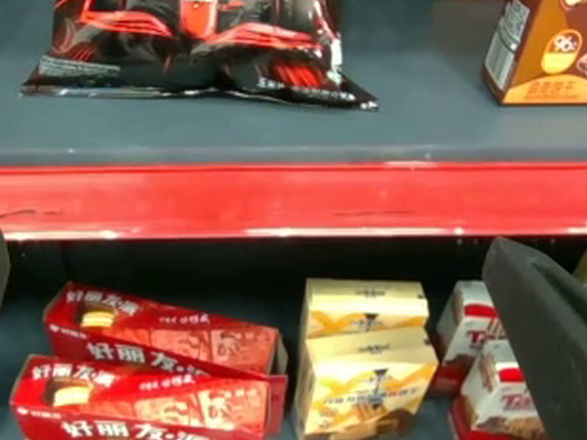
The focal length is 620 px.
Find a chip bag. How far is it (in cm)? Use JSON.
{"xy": [199, 8], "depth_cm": 34.2}
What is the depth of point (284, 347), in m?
0.725
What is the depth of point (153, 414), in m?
0.606
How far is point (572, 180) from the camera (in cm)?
37.2
